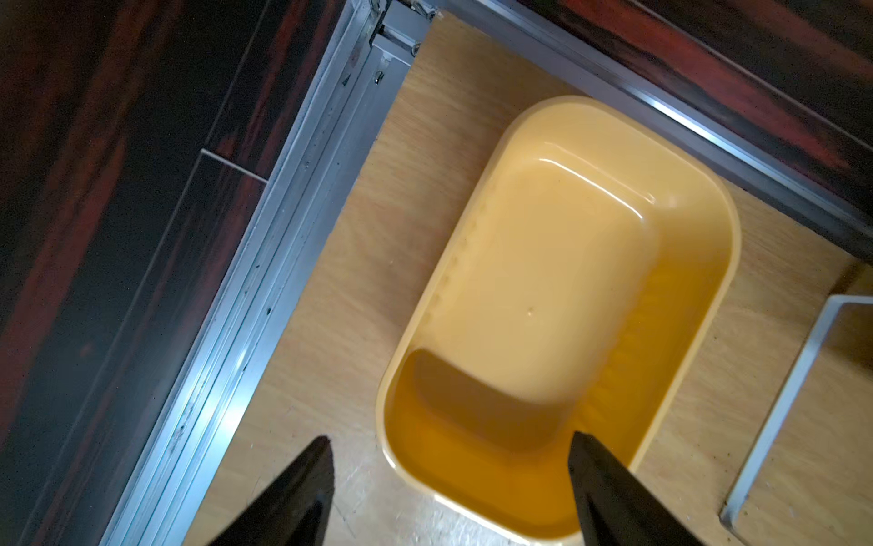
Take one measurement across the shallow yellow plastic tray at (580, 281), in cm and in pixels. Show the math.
Actual size: about 25.0 cm
Opposite edges: (463, 512), (654, 134)
Size in the image = sqrt((654 - 463)^2 + (512 - 134)^2) = 424 px
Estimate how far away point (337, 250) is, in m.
0.25
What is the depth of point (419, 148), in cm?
24.7
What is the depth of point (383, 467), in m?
0.26
